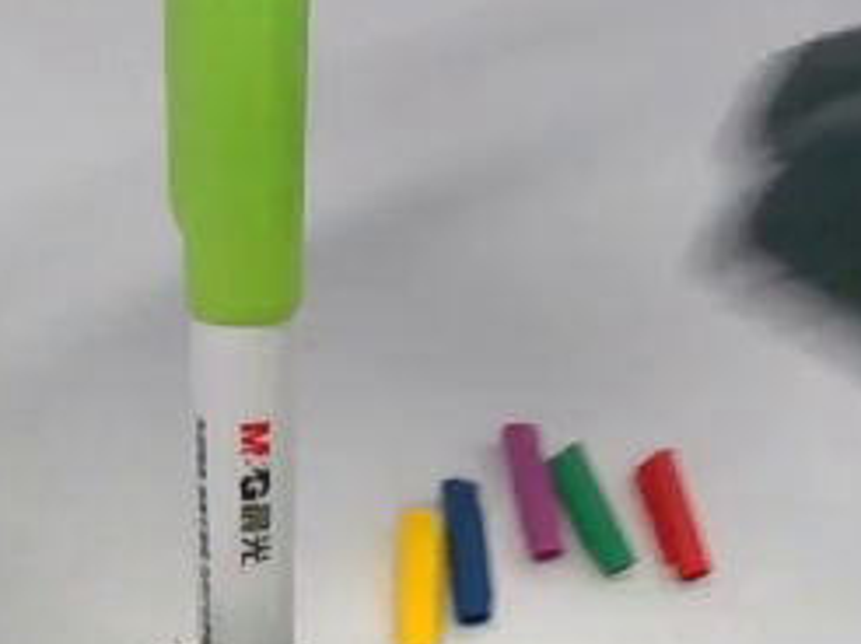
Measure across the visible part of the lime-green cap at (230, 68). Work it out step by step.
True span ≈ 1.1 cm
Edges: (166, 68), (306, 68)
Apparent span = 306 − 166 = 140 px
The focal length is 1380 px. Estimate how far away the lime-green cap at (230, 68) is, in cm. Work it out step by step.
Depth = focal length × true span / apparent span = 1380 × 1.1 / 140 = 10.8 cm
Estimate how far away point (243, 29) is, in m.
0.107
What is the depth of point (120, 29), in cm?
43.5
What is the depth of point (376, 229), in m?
0.436
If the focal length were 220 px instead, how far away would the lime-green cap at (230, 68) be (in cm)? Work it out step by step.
Depth = focal length × true span / apparent span = 220 × 1.1 / 140 = 1.7 cm
